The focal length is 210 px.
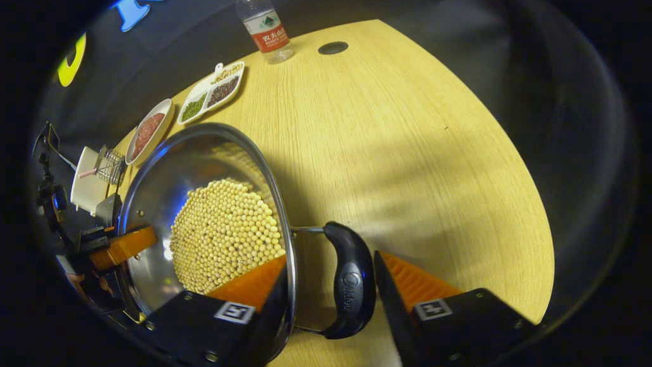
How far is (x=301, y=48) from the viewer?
334 mm

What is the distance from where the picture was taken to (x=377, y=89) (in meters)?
0.23

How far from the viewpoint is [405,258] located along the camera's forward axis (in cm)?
14.4

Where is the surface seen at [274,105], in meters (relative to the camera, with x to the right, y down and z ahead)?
(-0.075, -0.127, 0.263)

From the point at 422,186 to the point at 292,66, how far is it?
31.5 cm

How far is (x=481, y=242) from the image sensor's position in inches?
5.00

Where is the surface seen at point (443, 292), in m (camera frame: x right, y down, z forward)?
(0.061, 0.066, 0.078)

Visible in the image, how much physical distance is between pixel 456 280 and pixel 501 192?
0.10 meters

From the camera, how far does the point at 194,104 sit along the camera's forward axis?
13.02 inches

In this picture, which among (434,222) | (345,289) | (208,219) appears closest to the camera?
(345,289)

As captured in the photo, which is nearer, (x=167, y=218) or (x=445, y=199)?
(x=445, y=199)

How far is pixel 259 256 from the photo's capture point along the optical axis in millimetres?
174

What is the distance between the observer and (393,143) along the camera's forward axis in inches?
7.40

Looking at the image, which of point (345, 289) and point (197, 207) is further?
point (197, 207)

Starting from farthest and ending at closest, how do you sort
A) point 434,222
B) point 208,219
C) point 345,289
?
point 208,219, point 434,222, point 345,289

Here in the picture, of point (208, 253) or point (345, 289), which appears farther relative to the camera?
point (208, 253)

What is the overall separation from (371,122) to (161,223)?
319 millimetres

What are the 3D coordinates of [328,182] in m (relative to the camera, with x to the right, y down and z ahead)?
(0.002, -0.001, 0.191)

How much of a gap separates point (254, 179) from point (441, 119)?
212 millimetres

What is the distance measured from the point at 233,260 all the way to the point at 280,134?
0.17 metres

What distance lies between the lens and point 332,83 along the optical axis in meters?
0.25

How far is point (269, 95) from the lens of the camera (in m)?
0.28

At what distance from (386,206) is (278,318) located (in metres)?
0.13
